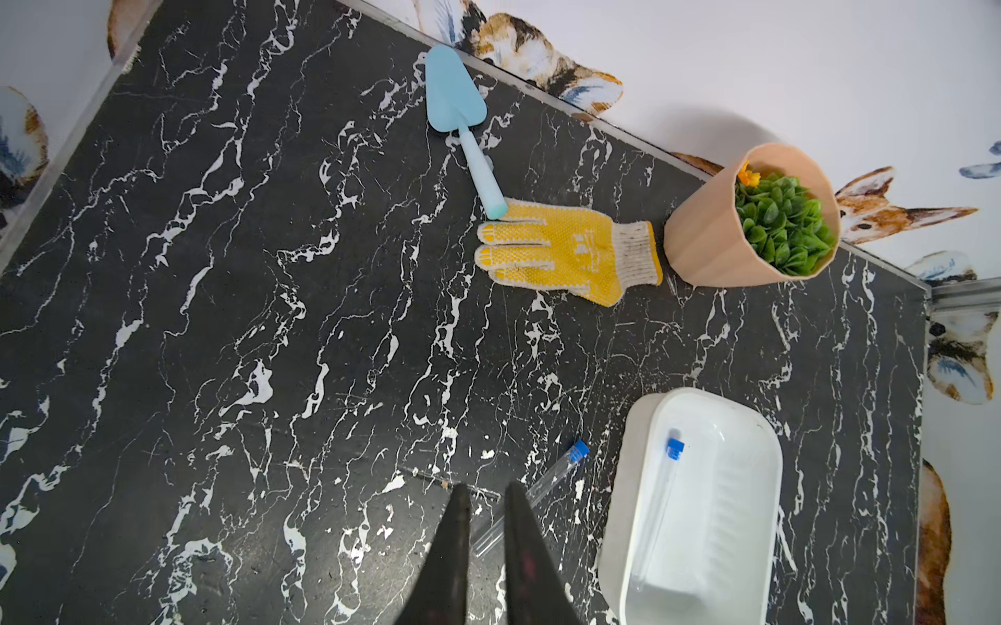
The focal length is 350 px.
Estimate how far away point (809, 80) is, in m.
0.368
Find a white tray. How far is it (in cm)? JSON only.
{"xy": [710, 567], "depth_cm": 40.0}
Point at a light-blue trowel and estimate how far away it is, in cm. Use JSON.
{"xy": [456, 107], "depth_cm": 40.9}
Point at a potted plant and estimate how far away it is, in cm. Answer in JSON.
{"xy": [756, 228], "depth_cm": 34.7}
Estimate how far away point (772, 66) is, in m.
0.366
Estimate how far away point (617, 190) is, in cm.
45.7
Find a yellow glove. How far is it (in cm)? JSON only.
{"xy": [550, 246], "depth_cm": 40.9}
